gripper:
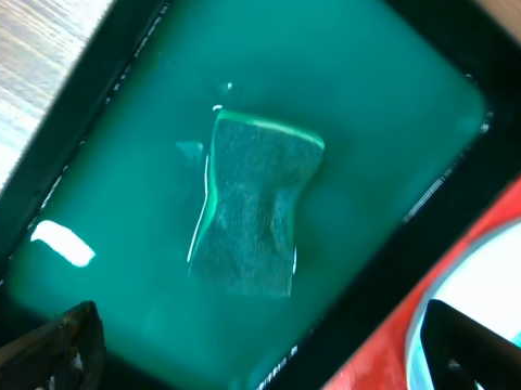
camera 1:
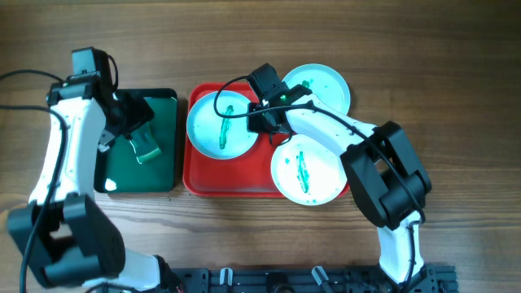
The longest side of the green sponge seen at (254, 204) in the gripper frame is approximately 3.5 inches.
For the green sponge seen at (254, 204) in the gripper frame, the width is 1.8 inches.
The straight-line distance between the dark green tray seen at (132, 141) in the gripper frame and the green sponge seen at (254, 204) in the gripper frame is 2.9 inches.
